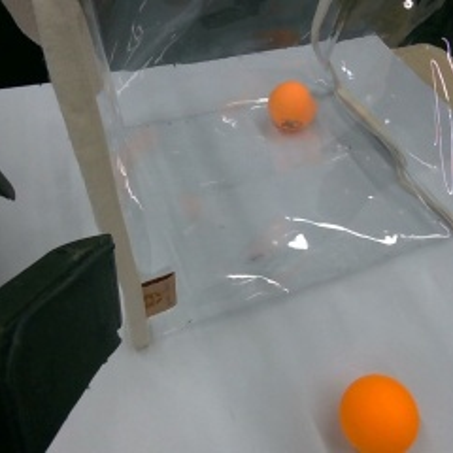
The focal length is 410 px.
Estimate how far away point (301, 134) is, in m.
0.366
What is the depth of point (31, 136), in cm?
33.9
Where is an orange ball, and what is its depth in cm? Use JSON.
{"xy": [378, 412], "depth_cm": 19.6}
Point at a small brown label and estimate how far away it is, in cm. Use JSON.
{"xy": [159, 289], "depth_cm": 20.7}
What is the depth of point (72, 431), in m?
0.210
